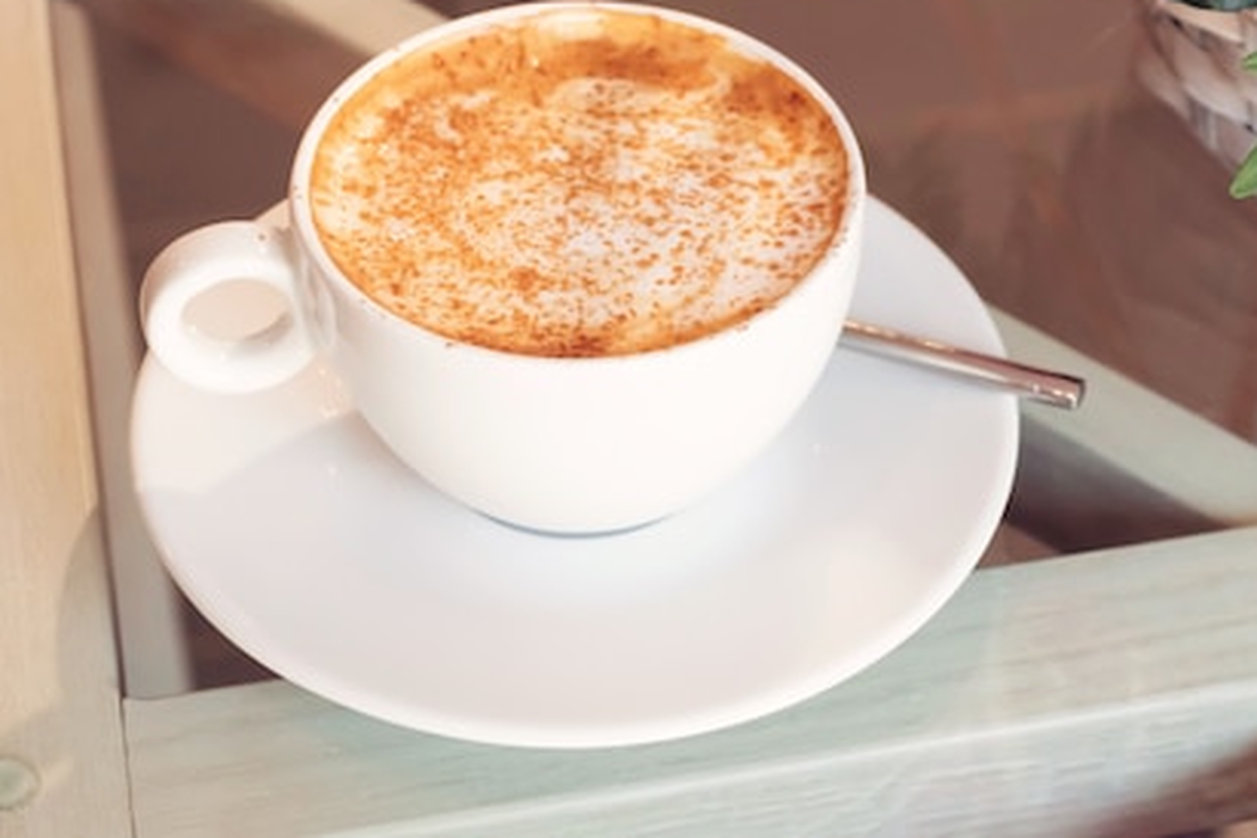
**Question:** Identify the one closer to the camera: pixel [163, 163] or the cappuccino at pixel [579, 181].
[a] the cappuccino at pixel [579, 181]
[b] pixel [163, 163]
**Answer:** [a]

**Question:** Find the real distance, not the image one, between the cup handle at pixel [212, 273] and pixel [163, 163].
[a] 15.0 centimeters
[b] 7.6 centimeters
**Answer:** [a]

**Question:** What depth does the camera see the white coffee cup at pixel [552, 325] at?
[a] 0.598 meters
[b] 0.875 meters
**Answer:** [a]

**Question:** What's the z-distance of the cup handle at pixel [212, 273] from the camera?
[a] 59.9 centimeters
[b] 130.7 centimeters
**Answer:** [a]

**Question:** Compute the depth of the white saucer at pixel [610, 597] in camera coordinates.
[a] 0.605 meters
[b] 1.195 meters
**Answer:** [a]

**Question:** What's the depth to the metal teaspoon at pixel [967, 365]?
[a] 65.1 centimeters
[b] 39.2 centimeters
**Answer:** [a]

